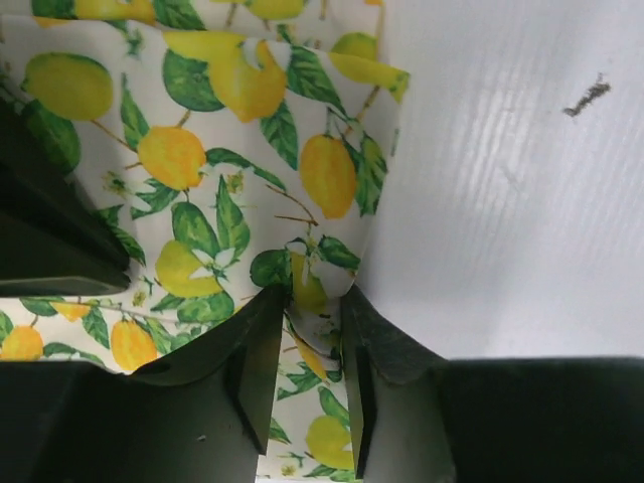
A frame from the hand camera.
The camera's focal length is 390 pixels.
Q: Pixel (312, 231) is less than 12 inches from camera, true? True or false?
A: true
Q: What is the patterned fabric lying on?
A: The patterned fabric is lying on a white surface.
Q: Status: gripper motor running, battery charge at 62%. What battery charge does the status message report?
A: 62%
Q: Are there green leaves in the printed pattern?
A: Yes, there are.
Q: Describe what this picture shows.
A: Dark gripper fingers are pinching a folded piece of fabric with a fruit and leaf print on a pale surface.
